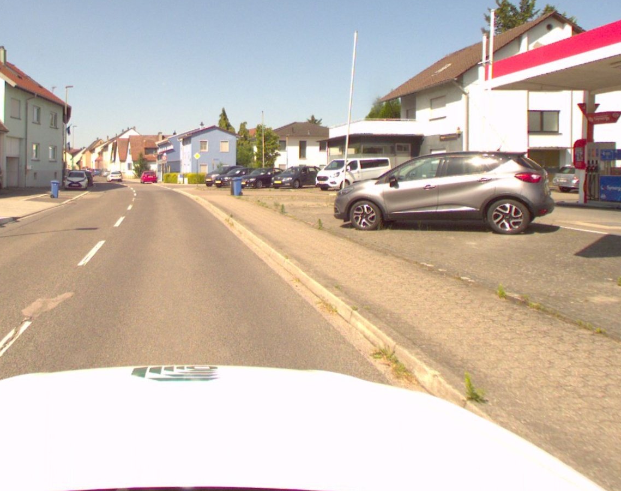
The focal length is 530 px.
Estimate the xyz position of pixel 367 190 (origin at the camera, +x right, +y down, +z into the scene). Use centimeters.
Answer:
(108, -117, 1187)

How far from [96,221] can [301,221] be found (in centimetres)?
611

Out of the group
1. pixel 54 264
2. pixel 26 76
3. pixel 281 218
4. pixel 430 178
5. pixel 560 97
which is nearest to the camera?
pixel 54 264

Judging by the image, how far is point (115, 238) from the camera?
1106 centimetres

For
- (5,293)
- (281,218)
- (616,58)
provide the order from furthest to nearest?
(616,58), (281,218), (5,293)

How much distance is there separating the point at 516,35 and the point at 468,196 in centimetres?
2593

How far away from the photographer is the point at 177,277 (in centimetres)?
728

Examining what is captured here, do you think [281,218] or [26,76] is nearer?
[281,218]

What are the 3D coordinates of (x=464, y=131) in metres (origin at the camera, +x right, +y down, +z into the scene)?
(8.42, -6.64, 33.47)

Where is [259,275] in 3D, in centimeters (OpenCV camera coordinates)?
(-77, 41, 765)

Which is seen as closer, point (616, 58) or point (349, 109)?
point (616, 58)

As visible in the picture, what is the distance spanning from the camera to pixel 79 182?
121 ft

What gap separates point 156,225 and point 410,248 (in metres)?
7.37

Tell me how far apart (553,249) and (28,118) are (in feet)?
117

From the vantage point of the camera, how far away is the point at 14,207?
19.4 meters

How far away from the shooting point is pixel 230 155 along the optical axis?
61836mm

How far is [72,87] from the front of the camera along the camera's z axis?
38984mm

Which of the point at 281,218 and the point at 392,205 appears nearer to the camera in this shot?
the point at 392,205

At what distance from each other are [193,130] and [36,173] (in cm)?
3467

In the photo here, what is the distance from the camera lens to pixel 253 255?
9331 millimetres

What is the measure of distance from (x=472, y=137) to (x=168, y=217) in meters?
22.8

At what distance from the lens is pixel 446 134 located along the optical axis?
3545 centimetres

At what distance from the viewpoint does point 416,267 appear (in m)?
7.85
